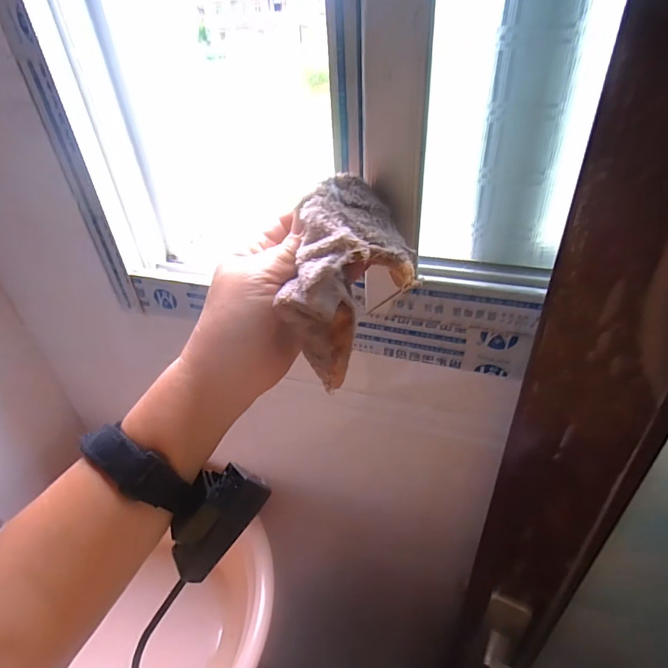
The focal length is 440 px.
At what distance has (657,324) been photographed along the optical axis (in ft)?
0.712

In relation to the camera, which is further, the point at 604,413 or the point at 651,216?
the point at 604,413

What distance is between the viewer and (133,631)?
606 mm

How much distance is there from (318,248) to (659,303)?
17.5 cm

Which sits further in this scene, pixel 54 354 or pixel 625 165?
pixel 54 354

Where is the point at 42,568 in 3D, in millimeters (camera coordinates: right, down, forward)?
(-156, 126, 234)

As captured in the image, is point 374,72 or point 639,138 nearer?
point 639,138

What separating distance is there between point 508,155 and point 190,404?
0.868ft

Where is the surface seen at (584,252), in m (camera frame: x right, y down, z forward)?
(0.124, -0.040, 0.216)

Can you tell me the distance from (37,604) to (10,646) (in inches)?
0.86

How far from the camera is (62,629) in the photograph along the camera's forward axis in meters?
0.248

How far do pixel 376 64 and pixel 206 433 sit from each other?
0.250 metres

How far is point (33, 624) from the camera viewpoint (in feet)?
0.760

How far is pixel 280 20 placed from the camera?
18.73 inches

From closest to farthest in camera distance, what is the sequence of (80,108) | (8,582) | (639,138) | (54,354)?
(639,138)
(8,582)
(80,108)
(54,354)

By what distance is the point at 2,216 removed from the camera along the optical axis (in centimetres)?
53.9

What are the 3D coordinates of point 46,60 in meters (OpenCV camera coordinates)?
(-0.227, -0.216, 0.345)

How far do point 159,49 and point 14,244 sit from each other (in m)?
0.318

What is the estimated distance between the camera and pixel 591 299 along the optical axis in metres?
0.227

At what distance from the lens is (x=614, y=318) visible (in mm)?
227

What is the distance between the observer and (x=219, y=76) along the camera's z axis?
48.1 cm

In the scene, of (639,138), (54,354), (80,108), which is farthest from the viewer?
(54,354)

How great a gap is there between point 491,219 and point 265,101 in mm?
337
